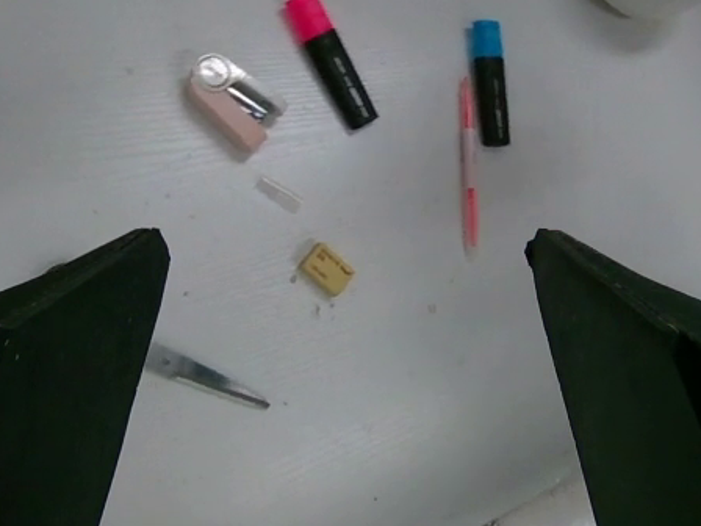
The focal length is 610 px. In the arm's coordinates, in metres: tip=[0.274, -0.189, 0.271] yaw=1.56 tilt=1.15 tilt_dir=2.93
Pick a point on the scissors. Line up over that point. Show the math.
Scissors: at (168, 362)
Going straight down, the gripper lands at: (192, 285)
Gap right in the picture ~ -0.012 m
Gap up in the picture ~ -0.047 m
Picture right, in the arm's axes = (cos(yaw), sin(yaw)) = (cos(1.56), sin(1.56)) = (0.011, 1.000)
Picture up, in the arm's axes = (-sin(yaw), cos(yaw)) = (-1.000, 0.011)
Move = gap right * picture right + gap up * picture up = -0.012 * (0.011, 1.000) + (-0.047) * (-1.000, 0.011) = (0.047, -0.013) m
Goal = tip + move = (0.274, -0.189) + (0.047, -0.013) = (0.321, -0.202) m
Length of the move = sqrt(0.047**2 + (-0.013)**2) = 0.049 m
Lined up before moving (within 0.02 m)? 0.049 >= 0.02, so no
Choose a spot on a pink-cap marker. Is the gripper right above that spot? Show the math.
Pink-cap marker: at (467, 104)
Going straight down, the gripper lands at: (192, 285)
Gap right in the picture ~ 0.207 m
Gap up in the picture ~ 0.146 m
Picture right, in the arm's axes = (cos(yaw), sin(yaw)) = (cos(1.56), sin(1.56)) = (0.011, 1.000)
Picture up, in the arm's axes = (-sin(yaw), cos(yaw)) = (-1.000, 0.011)
Move = gap right * picture right + gap up * picture up = 0.207 * (0.011, 1.000) + 0.146 * (-1.000, 0.011) = (-0.144, 0.209) m
Goal = tip + move = (0.274, -0.189) + (-0.144, 0.209) = (0.130, 0.020) m
Length of the move = sqrt((-0.144)**2 + 0.209**2) = 0.254 m
Lined up (within 0.02 m)? 0.254 >= 0.02, so no
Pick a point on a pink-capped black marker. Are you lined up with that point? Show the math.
Pink-capped black marker: at (316, 36)
Going straight down, the gripper lands at: (192, 285)
Gap right in the picture ~ 0.074 m
Gap up in the picture ~ 0.175 m
Picture right, in the arm's axes = (cos(yaw), sin(yaw)) = (cos(1.56), sin(1.56)) = (0.011, 1.000)
Picture up, in the arm's axes = (-sin(yaw), cos(yaw)) = (-1.000, 0.011)
Move = gap right * picture right + gap up * picture up = 0.074 * (0.011, 1.000) + 0.175 * (-1.000, 0.011) = (-0.174, 0.076) m
Goal = tip + move = (0.274, -0.189) + (-0.174, 0.076) = (0.100, -0.113) m
Length of the move = sqrt((-0.174)**2 + 0.076**2) = 0.190 m
Lined up (within 0.02 m)? 0.190 >= 0.02, so no
